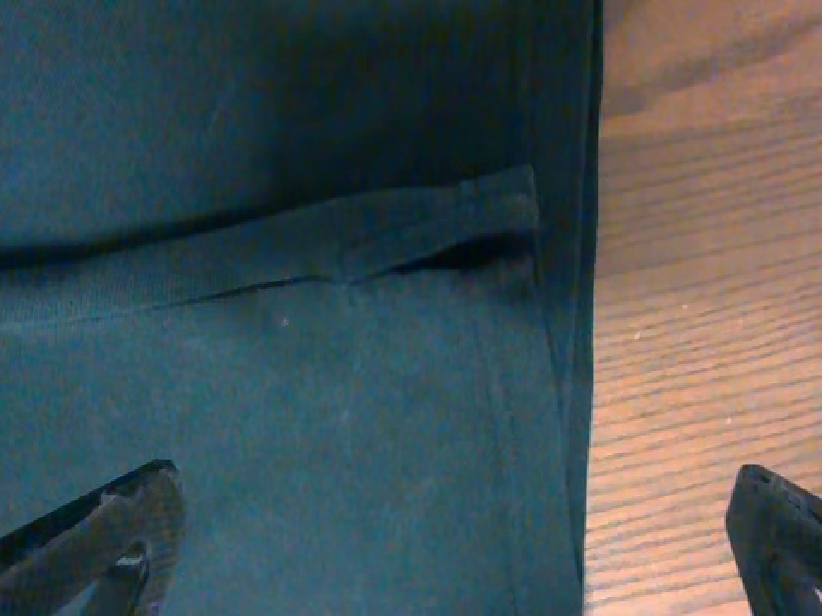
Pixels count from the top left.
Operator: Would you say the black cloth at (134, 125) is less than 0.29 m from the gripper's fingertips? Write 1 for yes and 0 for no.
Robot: 1
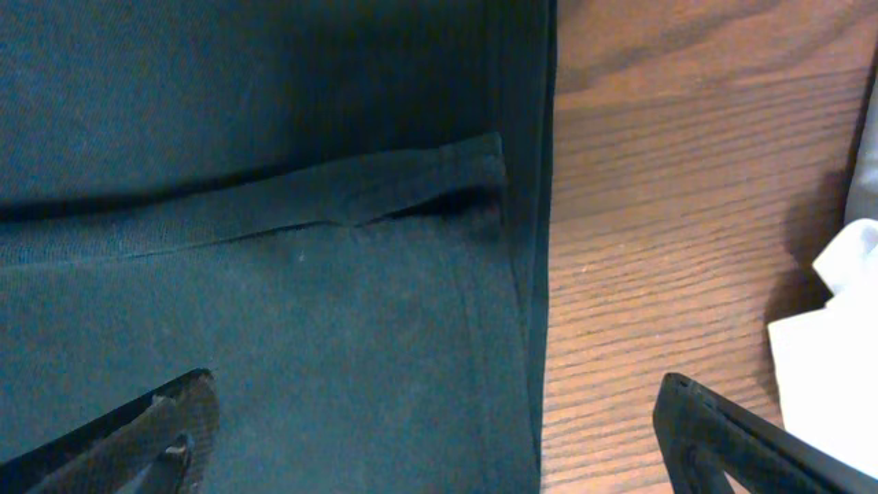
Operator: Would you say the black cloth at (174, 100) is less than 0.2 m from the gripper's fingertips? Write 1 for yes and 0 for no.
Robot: 1
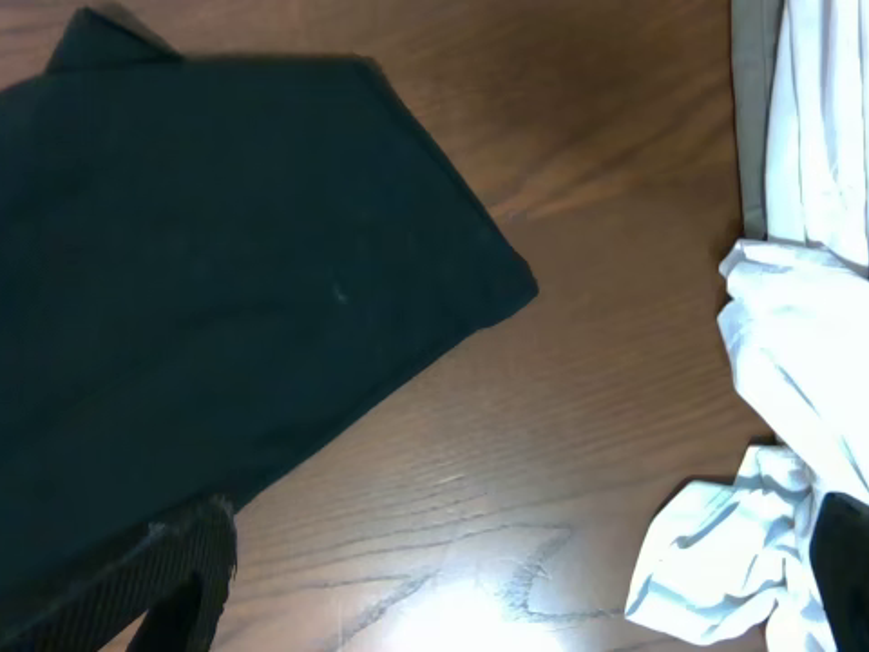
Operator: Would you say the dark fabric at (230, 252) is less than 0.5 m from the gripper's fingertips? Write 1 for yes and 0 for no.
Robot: 1
